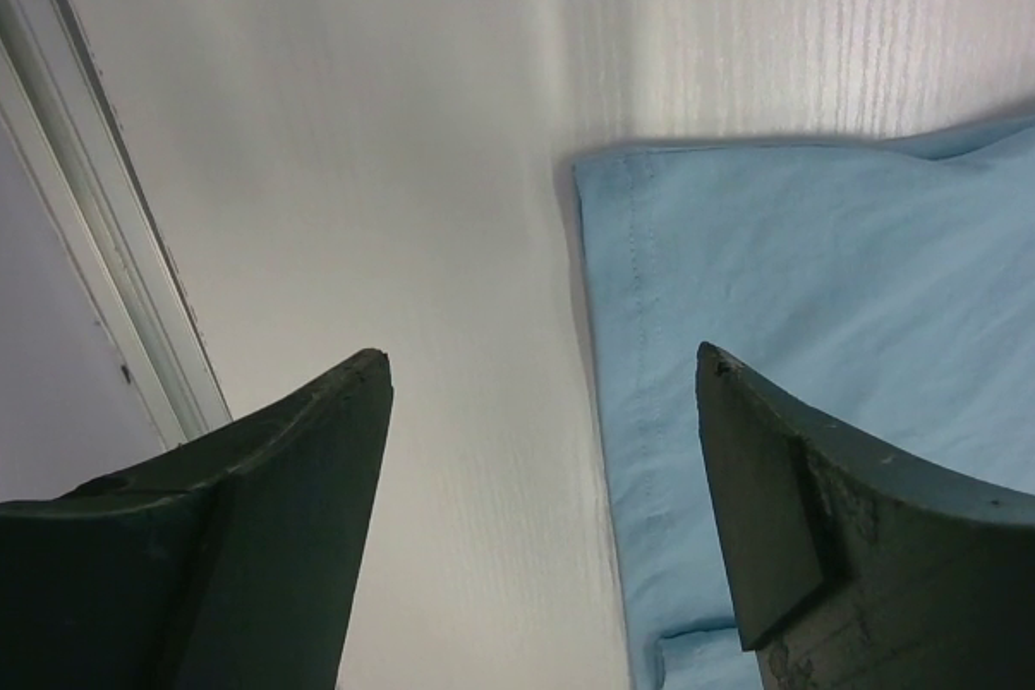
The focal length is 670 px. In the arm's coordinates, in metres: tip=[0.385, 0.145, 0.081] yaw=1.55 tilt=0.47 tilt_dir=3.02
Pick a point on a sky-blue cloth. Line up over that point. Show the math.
Sky-blue cloth: pixel (891, 278)
Going straight down, the gripper lands at: (532, 260)
Gap right in the picture ≈ 0.116 m
Gap up in the picture ≈ -0.010 m
Picture right, in the arm's axes = (cos(yaw), sin(yaw)) = (cos(1.55), sin(1.55)) = (0.021, 1.000)
Picture up, in the arm's axes = (-sin(yaw), cos(yaw)) = (-1.000, 0.021)
Move = gap right · picture right + gap up · picture up = 0.116 · (0.021, 1.000) + (-0.010) · (-1.000, 0.021) = (0.012, 0.116) m
Goal = tip + move = (0.385, 0.145) + (0.012, 0.116) = (0.397, 0.261) m
Length of the move = √(0.012² + 0.116²) = 0.117 m
Lined up before the move (within 0.02 m)? 0.117 ≥ 0.02, so no
